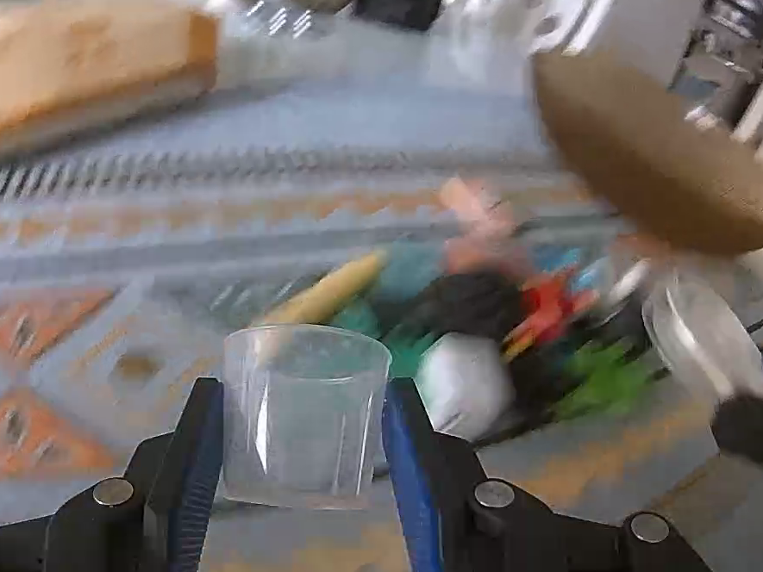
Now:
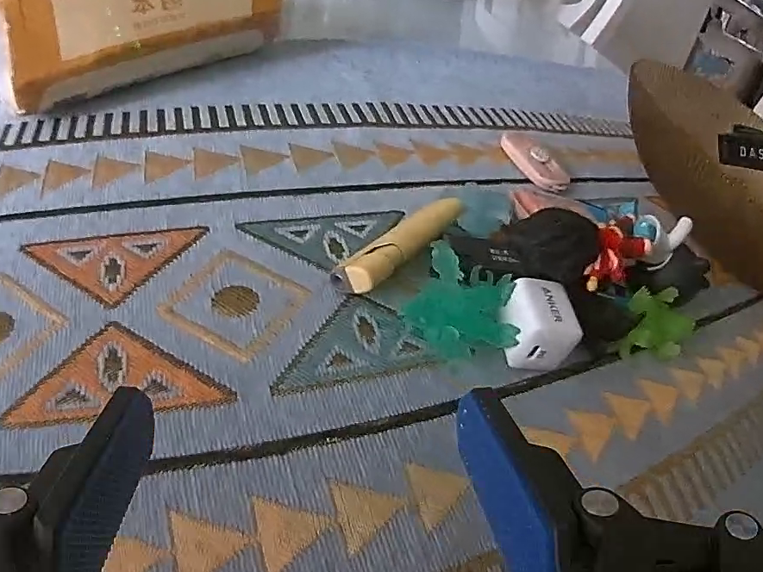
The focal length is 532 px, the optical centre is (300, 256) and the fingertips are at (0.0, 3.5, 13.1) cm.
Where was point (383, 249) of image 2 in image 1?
[297, 309]
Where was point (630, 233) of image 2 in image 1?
[576, 284]
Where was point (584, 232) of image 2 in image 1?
[511, 288]
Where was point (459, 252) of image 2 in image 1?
[379, 311]
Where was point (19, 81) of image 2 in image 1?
out of view
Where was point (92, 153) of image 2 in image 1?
[21, 209]
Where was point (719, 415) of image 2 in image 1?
[673, 477]
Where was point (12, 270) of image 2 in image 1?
out of view
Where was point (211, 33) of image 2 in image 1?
[146, 83]
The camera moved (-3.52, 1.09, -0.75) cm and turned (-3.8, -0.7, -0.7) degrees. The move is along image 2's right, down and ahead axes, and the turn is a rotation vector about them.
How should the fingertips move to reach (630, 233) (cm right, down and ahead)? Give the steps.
In image 1: (576, 284)
Lens distortion: too large to triangulate
Estimated depth ≈ 21.2 cm
Right of the camera ≈ 15.3 cm
Down from the camera ≈ -1.1 cm
From the fingertips = (right, down, depth) - fingertips = (15.3, -1.1, 21.2) - (0.0, 3.5, 13.1) = (15.3, -4.6, 8.1) cm
Is that point where the fingertips would close? no
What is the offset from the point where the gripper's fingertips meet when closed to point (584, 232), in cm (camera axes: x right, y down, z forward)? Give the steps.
In image 1: (511, 288)
Lens distortion: too large to triangulate
Estimated depth ≈ 20.7 cm
Right of the camera ≈ 12.3 cm
Down from the camera ≈ -1.1 cm
From the fingertips = (right, down, depth) - fingertips = (12.3, -1.1, 20.7) - (0.0, 3.5, 13.1) = (12.3, -4.6, 7.6) cm
Is that point where the fingertips would close? no
